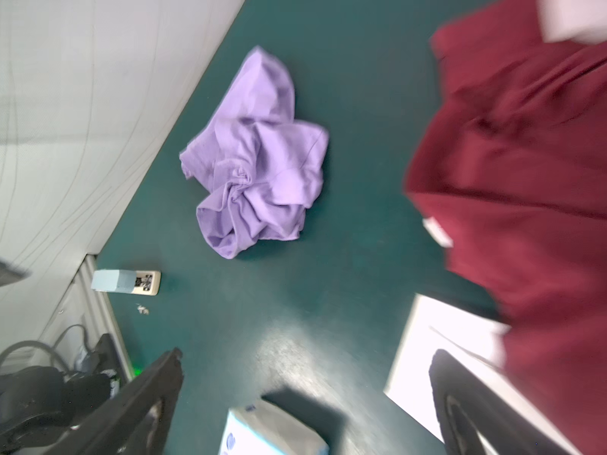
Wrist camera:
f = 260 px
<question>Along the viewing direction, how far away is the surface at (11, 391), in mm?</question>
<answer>321 mm or so.</answer>
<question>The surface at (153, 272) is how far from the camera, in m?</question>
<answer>0.461 m from the camera.</answer>
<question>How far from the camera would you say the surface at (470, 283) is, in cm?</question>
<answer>Depth: 25.2 cm.</answer>
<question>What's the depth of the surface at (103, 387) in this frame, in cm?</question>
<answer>41.3 cm from the camera.</answer>
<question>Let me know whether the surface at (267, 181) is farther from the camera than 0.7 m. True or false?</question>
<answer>False</answer>
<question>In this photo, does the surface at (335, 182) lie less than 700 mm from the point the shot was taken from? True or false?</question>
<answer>True</answer>
